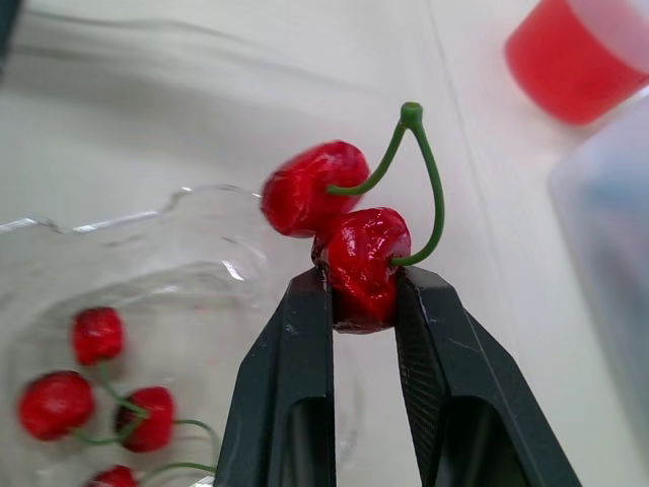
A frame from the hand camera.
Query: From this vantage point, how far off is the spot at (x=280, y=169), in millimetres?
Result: 98 mm.
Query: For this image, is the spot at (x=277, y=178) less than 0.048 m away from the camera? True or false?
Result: False.
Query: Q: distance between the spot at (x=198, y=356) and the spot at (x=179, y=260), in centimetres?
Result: 6.2 cm.
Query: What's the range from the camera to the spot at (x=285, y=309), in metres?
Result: 0.074 m.
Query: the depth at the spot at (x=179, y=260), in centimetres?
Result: 25.1 cm.
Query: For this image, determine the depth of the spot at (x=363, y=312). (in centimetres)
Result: 8.5 cm.
